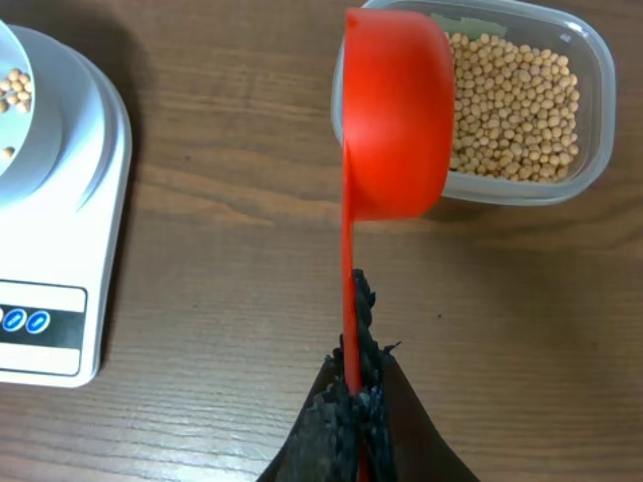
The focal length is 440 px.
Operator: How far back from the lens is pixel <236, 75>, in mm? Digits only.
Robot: 319
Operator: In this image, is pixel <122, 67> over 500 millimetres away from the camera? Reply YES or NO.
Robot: NO
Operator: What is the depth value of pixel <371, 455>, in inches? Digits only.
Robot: 2.4
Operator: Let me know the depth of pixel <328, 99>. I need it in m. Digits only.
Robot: 0.316
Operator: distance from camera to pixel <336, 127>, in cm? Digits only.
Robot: 24.3
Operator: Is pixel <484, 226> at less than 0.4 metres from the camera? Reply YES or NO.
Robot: YES
